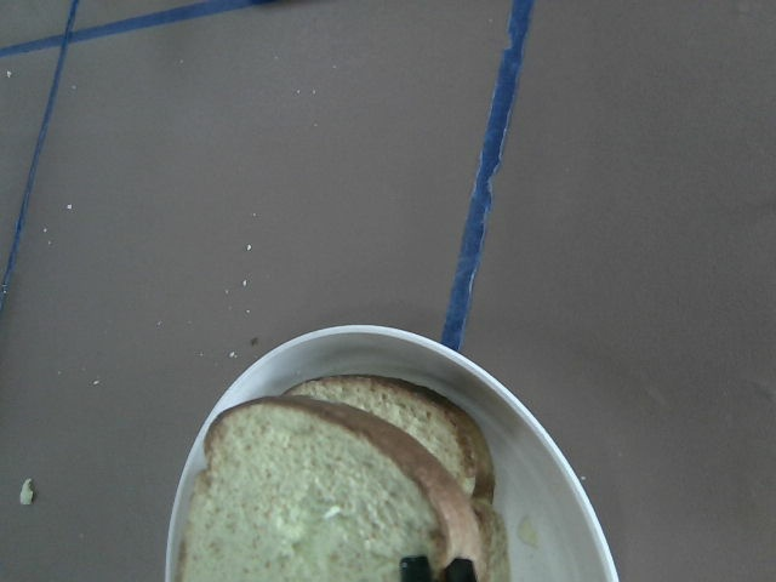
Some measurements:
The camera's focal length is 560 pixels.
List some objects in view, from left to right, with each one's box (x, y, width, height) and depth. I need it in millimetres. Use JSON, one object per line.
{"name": "bread crumb", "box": [19, 478, 16, 28], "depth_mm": 390}
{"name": "white bowl", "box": [166, 325, 452, 257], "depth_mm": 191}
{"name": "bread crumb", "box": [518, 515, 20, 34], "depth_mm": 194}

